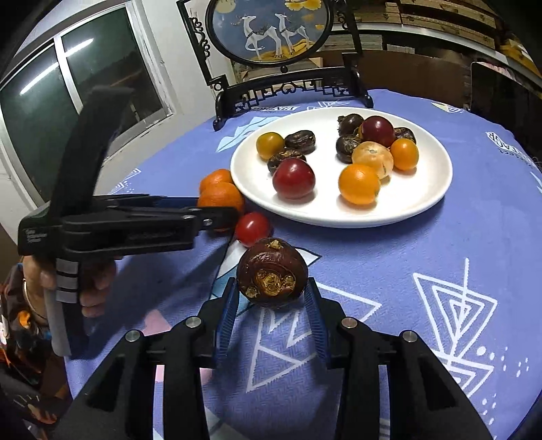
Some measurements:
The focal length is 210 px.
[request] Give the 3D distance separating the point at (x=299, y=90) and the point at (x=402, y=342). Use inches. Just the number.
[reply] 21.7
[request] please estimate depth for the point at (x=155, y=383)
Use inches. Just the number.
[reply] 4.2
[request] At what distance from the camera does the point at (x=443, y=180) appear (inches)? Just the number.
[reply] 5.5
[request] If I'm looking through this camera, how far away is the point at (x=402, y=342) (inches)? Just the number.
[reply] 2.4
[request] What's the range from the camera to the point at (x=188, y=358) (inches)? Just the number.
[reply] 2.2
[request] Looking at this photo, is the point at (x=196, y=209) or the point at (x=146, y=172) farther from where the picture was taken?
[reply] point at (x=146, y=172)
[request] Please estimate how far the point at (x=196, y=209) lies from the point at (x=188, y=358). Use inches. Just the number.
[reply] 4.2
